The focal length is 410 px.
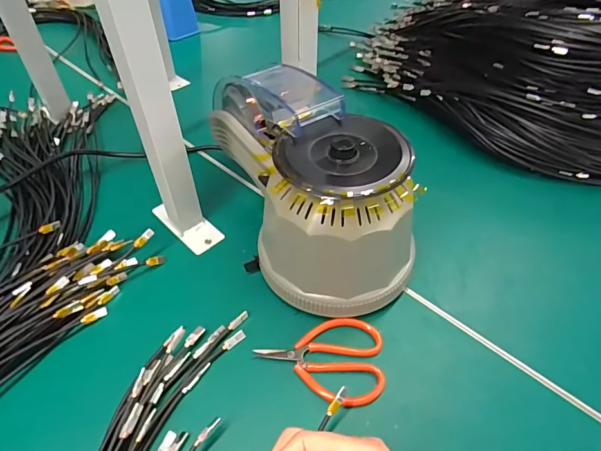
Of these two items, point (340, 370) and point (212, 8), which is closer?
point (340, 370)

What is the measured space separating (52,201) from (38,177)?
0.061 meters

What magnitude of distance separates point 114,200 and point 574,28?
622 millimetres

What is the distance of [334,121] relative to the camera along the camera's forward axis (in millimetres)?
382

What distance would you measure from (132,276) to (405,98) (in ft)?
1.623

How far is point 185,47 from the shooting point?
0.844 m

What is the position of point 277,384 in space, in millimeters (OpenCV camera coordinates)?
(-20, 139, 359)

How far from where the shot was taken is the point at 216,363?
370mm

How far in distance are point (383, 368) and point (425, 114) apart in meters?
0.415

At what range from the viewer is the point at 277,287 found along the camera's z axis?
407 mm

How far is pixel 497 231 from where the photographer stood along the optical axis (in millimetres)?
503

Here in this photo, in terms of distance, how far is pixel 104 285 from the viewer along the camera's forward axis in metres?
0.422

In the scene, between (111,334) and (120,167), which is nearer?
(111,334)

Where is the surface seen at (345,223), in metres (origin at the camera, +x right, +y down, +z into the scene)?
(0.036, -0.001, 0.334)

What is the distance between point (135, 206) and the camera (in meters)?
0.533

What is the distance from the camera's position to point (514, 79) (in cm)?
55.9

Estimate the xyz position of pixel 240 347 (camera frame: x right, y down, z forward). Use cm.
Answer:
(-5.5, 11.3, 38.2)

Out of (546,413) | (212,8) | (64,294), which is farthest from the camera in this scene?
(212,8)

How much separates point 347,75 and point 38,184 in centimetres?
51.9

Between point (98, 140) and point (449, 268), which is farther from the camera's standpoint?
point (98, 140)

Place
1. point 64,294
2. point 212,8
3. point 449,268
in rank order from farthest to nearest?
1. point 212,8
2. point 449,268
3. point 64,294

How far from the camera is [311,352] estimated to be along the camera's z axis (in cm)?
37.5

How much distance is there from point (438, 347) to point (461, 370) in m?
0.026
